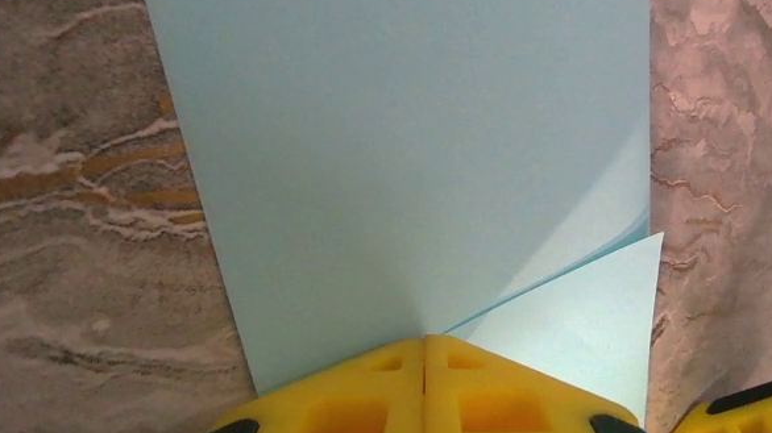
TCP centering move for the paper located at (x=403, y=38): left by 0.3 cm and up by 5.5 cm
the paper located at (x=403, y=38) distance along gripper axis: 1.4 cm
